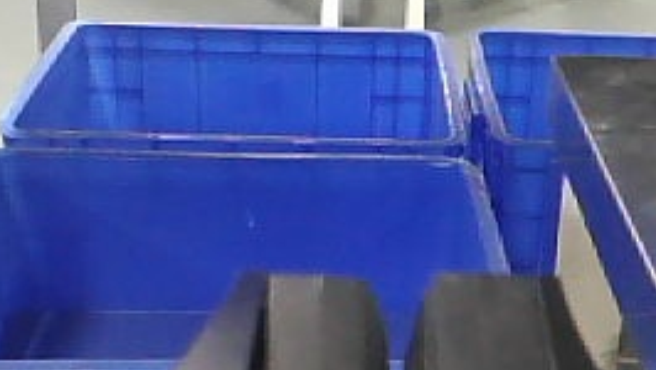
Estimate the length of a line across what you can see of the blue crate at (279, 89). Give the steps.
Actual size ~ 43.8 cm
Edge pixels: (26, 84), (455, 94)
Size in the image = sqrt((455 - 26)**2 + (94 - 84)**2) = 429 px
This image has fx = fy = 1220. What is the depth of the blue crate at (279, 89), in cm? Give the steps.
Depth = focal length * actual size / size in the image = 1220 * 43.8 / 429 = 124.6 cm
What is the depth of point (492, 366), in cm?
10.0
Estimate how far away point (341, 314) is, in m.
0.112
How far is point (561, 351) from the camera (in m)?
0.103
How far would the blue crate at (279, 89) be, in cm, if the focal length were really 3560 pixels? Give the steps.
Depth = focal length * actual size / size in the image = 3560 * 43.8 / 429 = 363.5 cm
